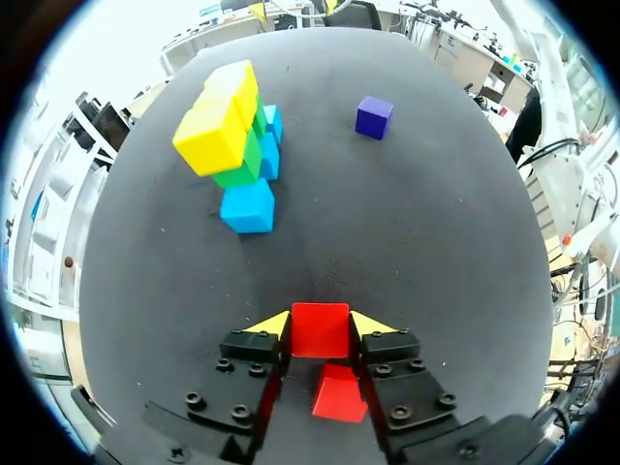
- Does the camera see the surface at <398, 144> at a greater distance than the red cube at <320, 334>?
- yes
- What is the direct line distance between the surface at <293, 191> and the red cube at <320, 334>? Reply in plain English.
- The distance from the surface at <293, 191> to the red cube at <320, 334> is 11.5 centimeters.
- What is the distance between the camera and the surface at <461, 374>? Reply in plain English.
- Along the camera's viewing axis, the surface at <461, 374> is 11.0 centimeters out.
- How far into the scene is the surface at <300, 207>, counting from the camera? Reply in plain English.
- In camera coordinates, the surface at <300, 207> has a depth of 16.2 centimeters.
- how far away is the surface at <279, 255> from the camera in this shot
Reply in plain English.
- From the lens, the surface at <279, 255> is about 15.0 centimeters away.
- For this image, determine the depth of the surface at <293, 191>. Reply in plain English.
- The depth of the surface at <293, 191> is 16.7 centimeters.
